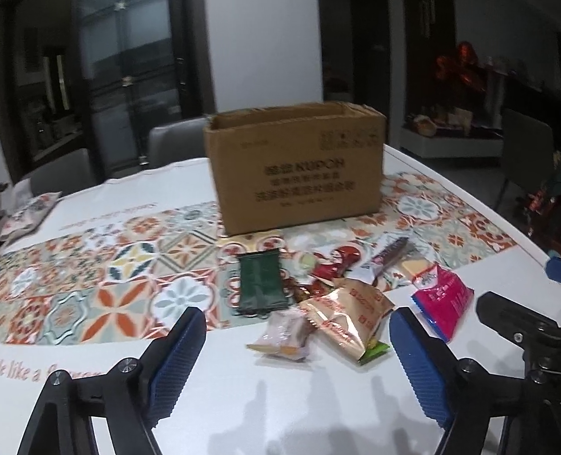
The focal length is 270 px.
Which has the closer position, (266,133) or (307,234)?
(266,133)

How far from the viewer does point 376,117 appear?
0.31m

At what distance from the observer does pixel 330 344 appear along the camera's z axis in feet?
0.73

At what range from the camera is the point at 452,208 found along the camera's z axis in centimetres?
39.5

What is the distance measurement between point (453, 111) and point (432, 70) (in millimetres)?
470

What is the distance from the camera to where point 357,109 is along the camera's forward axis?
397 mm

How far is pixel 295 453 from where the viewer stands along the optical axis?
0.14m

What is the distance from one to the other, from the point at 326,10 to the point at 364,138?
3.75 meters

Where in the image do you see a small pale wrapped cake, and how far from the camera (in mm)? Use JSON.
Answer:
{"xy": [285, 333], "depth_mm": 207}

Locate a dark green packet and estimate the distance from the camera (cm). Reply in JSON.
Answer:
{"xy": [261, 286], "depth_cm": 28.0}

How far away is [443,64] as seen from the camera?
188.9 centimetres

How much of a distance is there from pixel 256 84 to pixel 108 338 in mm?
1386

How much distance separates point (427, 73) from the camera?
203.9 centimetres

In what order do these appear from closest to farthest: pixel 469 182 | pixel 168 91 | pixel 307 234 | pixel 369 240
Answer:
pixel 369 240 < pixel 307 234 < pixel 168 91 < pixel 469 182

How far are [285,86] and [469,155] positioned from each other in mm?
2034

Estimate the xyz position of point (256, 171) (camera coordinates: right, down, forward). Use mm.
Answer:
(-29, -69, 331)

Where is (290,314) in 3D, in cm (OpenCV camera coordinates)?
(0.8, 7.8, 23.7)

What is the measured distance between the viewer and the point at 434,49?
1883 mm

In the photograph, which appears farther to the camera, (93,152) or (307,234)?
(93,152)
